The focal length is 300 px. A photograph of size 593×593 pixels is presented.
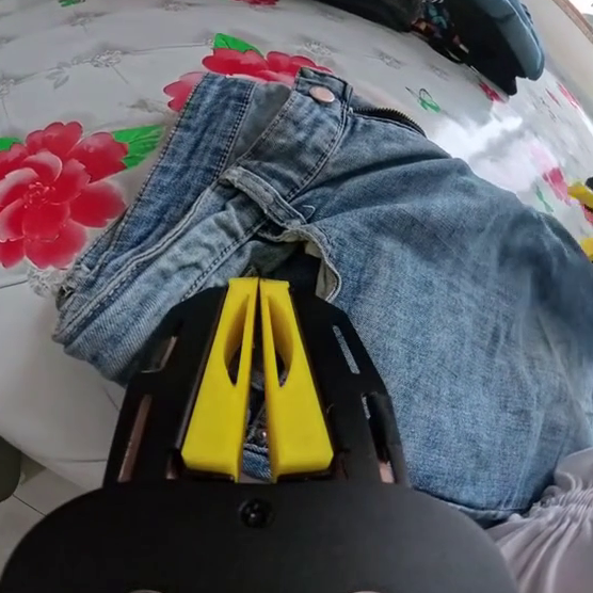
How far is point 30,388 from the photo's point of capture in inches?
5.35

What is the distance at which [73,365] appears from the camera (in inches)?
5.87

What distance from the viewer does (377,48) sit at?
1.219 feet

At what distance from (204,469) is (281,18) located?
1.675ft

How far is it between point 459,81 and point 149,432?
67.8cm

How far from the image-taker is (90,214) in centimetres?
17.8

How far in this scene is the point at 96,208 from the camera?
18.1 cm

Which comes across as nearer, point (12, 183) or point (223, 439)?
point (223, 439)

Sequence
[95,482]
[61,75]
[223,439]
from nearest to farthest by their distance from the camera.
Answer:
1. [223,439]
2. [95,482]
3. [61,75]

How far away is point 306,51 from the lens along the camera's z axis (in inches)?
12.07

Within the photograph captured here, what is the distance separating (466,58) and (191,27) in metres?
0.599

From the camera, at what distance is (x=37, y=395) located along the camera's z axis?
0.137 metres

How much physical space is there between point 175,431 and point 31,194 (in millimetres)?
228

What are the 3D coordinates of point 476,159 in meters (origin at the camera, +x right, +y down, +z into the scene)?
(0.257, -0.185, 0.356)

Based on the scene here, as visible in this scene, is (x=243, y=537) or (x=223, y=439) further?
(x=223, y=439)

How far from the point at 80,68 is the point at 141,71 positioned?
73 millimetres

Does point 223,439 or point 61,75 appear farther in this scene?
point 61,75

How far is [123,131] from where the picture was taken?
0.670 ft

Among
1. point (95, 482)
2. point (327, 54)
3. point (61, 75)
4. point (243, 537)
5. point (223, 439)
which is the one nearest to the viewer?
point (243, 537)

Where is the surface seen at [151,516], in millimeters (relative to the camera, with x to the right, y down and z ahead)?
(-26, 42, 44)

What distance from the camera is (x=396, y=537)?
0.046 m

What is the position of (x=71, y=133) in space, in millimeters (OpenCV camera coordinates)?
(-191, -140, 188)

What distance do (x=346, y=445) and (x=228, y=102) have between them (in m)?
0.221
